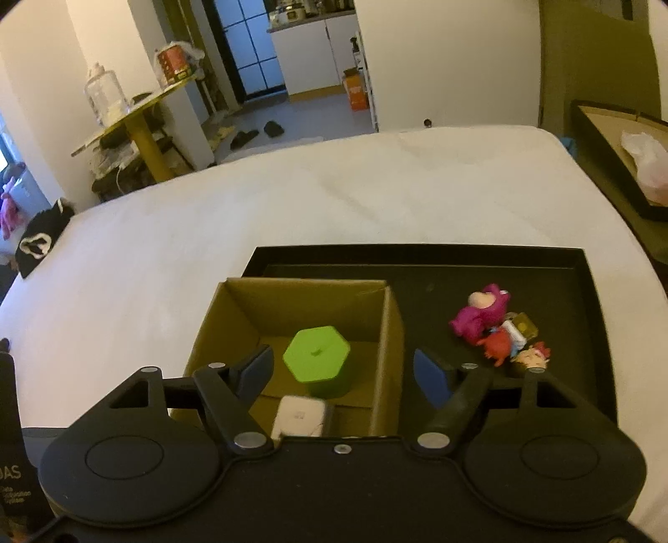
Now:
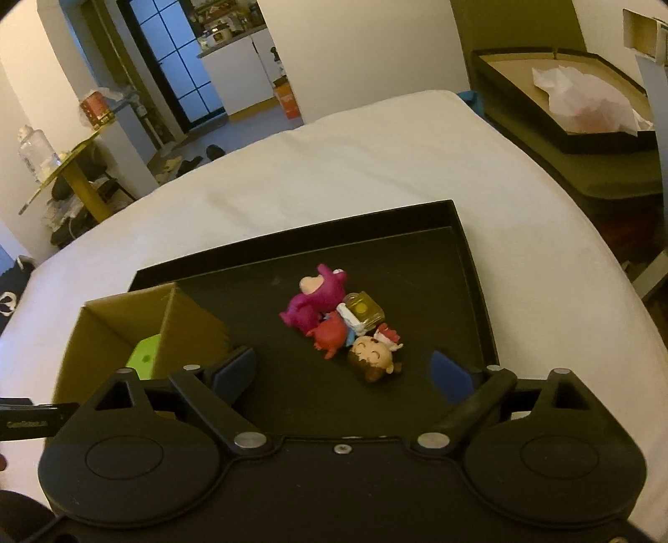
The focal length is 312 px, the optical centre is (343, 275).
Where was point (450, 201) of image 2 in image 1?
[581, 250]
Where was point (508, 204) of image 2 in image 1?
[609, 257]
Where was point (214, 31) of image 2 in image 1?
[288, 9]
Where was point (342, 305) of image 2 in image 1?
[509, 322]
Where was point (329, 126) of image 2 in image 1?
[442, 139]
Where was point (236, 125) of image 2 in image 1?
[295, 106]
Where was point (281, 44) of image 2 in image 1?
[367, 38]
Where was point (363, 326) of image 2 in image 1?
[525, 342]
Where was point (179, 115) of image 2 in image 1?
[236, 84]
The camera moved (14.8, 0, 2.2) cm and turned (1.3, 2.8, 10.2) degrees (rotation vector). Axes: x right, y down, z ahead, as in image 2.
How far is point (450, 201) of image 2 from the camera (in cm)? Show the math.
Match in image 1: (581, 250)
Lens distortion: too large to triangulate
Depth ≈ 26.8 cm
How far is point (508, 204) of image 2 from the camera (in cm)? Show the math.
Match in image 1: (609, 257)
Lens distortion: too large to triangulate
Depth ≈ 29.1 cm
